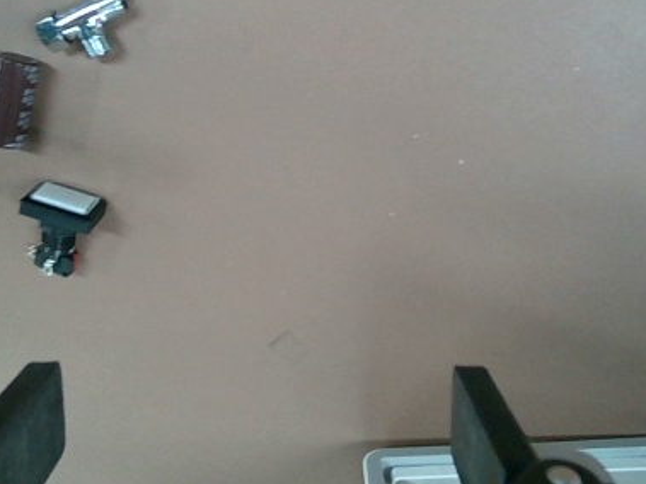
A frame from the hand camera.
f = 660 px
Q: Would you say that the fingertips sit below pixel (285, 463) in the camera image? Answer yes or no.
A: no
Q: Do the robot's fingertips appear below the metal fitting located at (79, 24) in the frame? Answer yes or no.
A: yes
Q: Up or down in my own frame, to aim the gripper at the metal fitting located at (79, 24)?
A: up
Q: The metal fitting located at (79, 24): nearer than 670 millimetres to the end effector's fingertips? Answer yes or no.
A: yes
